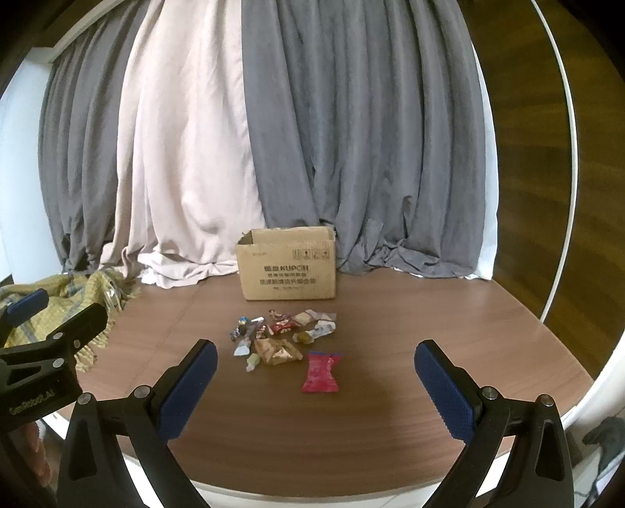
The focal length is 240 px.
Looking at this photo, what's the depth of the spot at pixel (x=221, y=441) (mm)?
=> 254 millimetres.
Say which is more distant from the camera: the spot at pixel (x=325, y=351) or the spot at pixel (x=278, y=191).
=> The spot at pixel (x=278, y=191).
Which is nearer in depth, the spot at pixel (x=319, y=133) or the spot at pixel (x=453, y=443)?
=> The spot at pixel (x=453, y=443).
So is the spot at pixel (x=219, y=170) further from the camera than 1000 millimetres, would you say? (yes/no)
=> No.
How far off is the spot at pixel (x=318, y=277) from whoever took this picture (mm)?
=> 558 millimetres.
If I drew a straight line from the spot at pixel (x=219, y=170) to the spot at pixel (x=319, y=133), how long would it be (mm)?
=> 280 millimetres.
